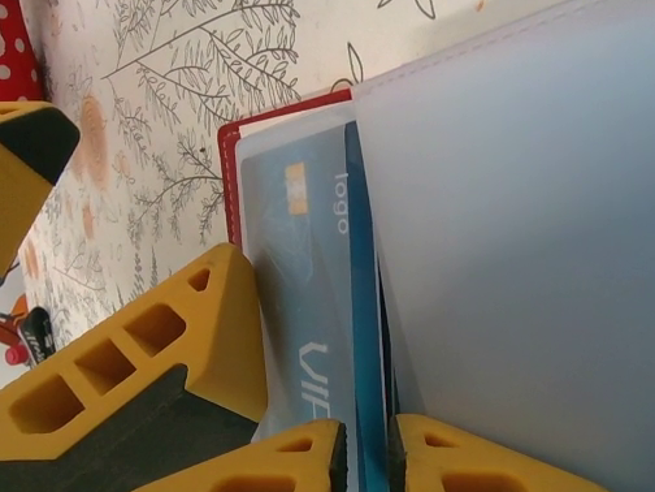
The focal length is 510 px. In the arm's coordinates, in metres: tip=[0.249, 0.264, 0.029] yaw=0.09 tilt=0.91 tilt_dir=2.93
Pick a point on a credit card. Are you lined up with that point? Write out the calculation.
Credit card: at (360, 361)
Spot straight below the gripper: (385, 434)
Gap right in the picture ≈ -0.008 m
Gap up in the picture ≈ 0.012 m
Picture right, in the arm's axes = (cos(yaw), sin(yaw)) = (cos(0.09), sin(0.09)) = (0.996, 0.090)
Picture up, in the arm's axes = (-sin(yaw), cos(yaw)) = (-0.090, 0.996)
Move = gap right × picture right + gap up × picture up = -0.008 × (0.996, 0.090) + 0.012 × (-0.090, 0.996) = (-0.009, 0.011) m
Target = tip + move = (0.249, 0.264) + (-0.009, 0.011) = (0.240, 0.275) m
Distance to move = √((-0.009)² + 0.011²) = 0.014 m
Lined up (within 0.02 m)? 0.014 < 0.02, so yes
